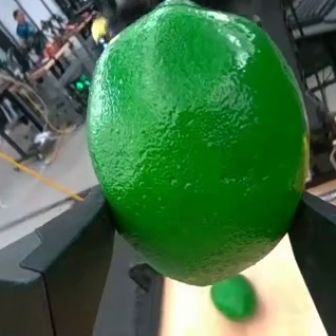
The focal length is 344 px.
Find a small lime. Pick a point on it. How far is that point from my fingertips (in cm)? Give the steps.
Where the fingertips would meet: at (203, 208), depth ≈ 11.0 cm
Small lime: at (232, 297), depth ≈ 50.2 cm
Forward = object depth - fingertip depth = 50.2 - 11.0 = 39.2 cm
Right of the fingertips ≈ 8.0 cm
Down from the fingertips ≈ 19.9 cm
Total distance = sqrt(forward^2 + right^2 + down^2) = sqrt(39.2^2 + 8.0^2 + 19.9^2) = 44.7 cm
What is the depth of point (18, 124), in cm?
449.2
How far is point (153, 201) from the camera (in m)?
0.085
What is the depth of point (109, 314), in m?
0.777
